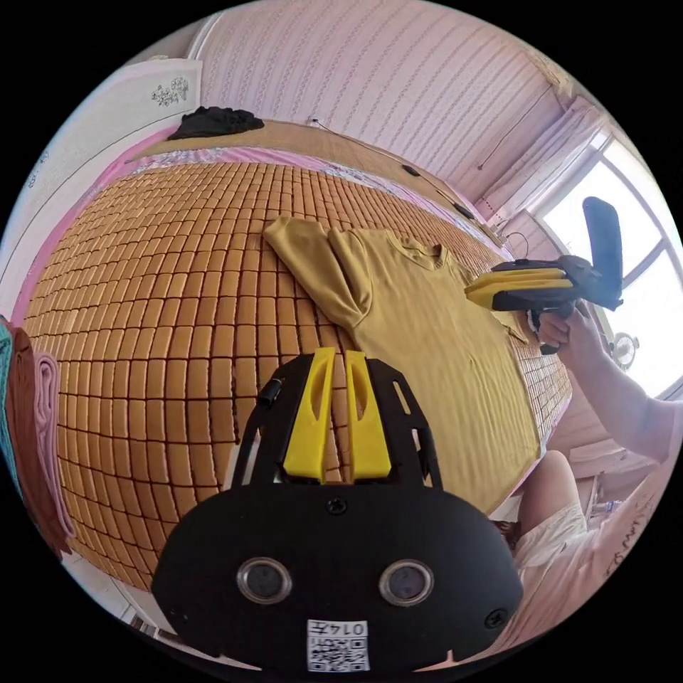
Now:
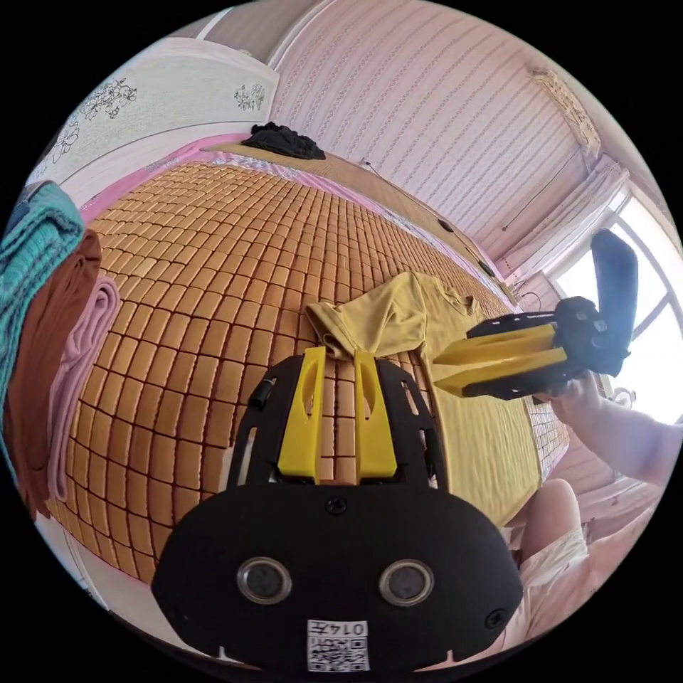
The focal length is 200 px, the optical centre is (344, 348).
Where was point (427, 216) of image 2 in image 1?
[388, 163]
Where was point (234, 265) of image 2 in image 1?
[134, 291]
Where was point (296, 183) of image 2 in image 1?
[217, 164]
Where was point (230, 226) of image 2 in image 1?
[135, 245]
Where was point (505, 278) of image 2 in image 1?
[487, 219]
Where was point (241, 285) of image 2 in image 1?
[140, 313]
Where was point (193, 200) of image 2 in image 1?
[107, 228]
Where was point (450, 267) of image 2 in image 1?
[414, 215]
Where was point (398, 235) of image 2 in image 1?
[341, 189]
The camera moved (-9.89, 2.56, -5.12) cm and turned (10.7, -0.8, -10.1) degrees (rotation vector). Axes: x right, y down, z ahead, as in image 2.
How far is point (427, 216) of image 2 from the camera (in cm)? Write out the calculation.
Match in image 1: (388, 163)
Lens distortion: too large to triangulate
Depth ≈ 102.4 cm
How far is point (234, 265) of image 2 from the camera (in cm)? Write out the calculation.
Match in image 1: (134, 291)
Lens distortion: too large to triangulate
Depth ≈ 22.8 cm
